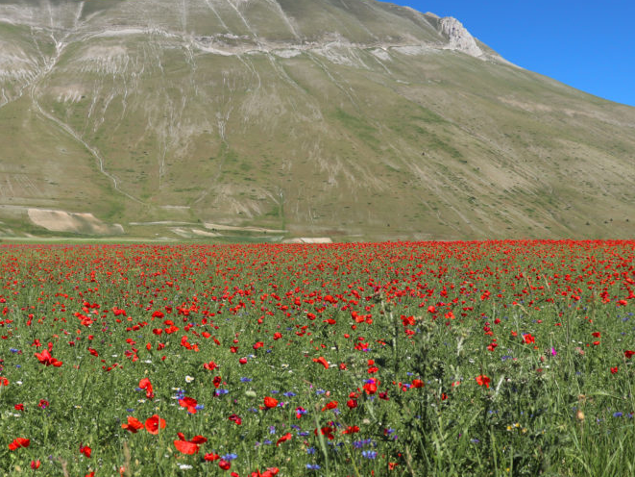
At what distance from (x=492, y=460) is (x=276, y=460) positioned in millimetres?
1678

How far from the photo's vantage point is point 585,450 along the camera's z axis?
123 inches

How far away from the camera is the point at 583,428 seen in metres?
3.09

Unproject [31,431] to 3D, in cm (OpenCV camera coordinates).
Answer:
(-241, 162, 398)

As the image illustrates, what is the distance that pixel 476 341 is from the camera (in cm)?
697

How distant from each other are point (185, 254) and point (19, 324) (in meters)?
12.0

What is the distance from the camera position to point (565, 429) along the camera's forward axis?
2459 millimetres

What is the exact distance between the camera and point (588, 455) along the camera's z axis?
9.68 feet

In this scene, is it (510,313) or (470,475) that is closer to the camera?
(470,475)

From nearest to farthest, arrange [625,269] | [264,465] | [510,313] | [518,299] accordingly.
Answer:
1. [264,465]
2. [510,313]
3. [518,299]
4. [625,269]

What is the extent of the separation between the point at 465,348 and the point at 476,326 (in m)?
5.22

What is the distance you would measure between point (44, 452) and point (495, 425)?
123 inches

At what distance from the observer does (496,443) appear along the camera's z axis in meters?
2.75

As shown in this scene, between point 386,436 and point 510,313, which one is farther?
point 510,313

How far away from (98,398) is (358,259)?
1439 cm

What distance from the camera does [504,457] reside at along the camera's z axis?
2582 mm

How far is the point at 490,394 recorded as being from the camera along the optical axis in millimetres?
2762

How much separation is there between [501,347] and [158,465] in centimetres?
595

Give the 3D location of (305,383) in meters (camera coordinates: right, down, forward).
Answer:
(-0.12, 1.41, 4.87)

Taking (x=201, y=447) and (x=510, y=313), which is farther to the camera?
(x=510, y=313)

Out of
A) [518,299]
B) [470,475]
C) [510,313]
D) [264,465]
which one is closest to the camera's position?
[470,475]

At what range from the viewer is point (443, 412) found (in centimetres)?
290

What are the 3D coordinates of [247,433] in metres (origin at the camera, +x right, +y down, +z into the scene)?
(-0.59, 1.63, 4.12)
